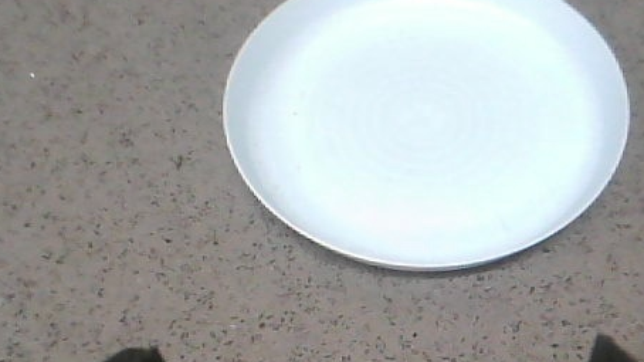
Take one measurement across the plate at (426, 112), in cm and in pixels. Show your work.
Real size: about 18.2 cm
Opposite edges: (223, 114), (629, 114)
Size in pixels = 629 - 223 = 406 px
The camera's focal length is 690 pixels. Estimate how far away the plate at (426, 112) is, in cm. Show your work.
Distance from the camera = focal length * real size / size in pixels = 690 * 18.2 / 406 = 30.9 cm
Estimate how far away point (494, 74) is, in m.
0.35
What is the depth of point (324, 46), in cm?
36.2
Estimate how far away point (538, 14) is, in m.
0.35
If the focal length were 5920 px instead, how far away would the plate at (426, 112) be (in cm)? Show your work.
Distance from the camera = focal length * real size / size in pixels = 5920 * 18.2 / 406 = 265.4 cm
